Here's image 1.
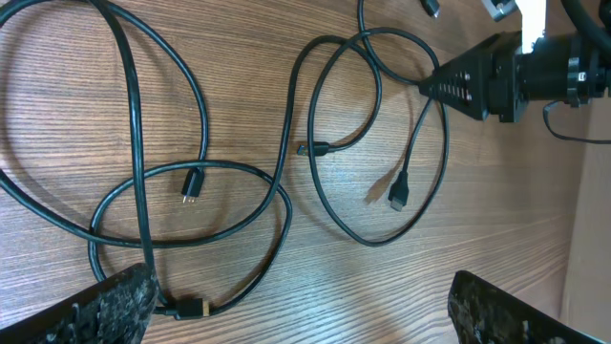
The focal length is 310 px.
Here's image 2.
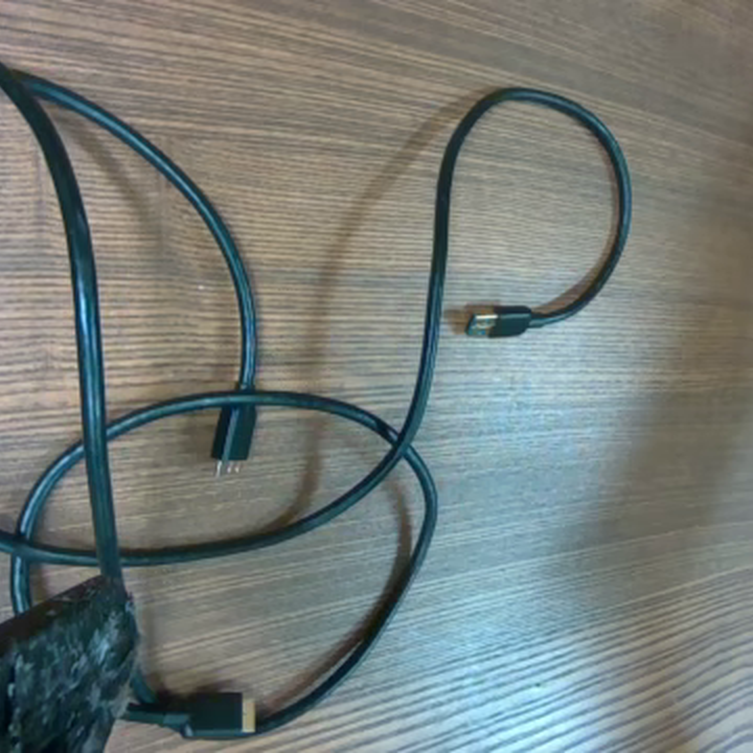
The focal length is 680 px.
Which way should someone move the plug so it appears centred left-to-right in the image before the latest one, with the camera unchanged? left
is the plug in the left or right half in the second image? right
